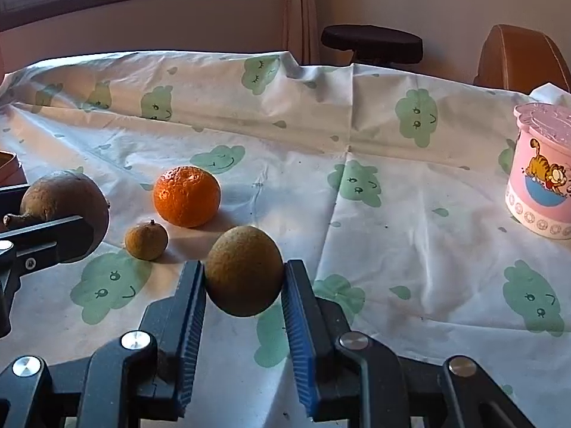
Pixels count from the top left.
Check which of the pink cartoon cup and the small brown fruit located at (244,264) is farther from the camera.
A: the small brown fruit B: the pink cartoon cup
Answer: B
I'd like to know the distance between the small brown fruit located at (244,264) and the pink cartoon cup located at (552,199).
A: 887 mm B: 250 mm C: 471 mm D: 1672 mm
Answer: B
how wide would u say the small brown fruit located at (244,264) is
A: 42 mm B: 24 mm
Answer: B
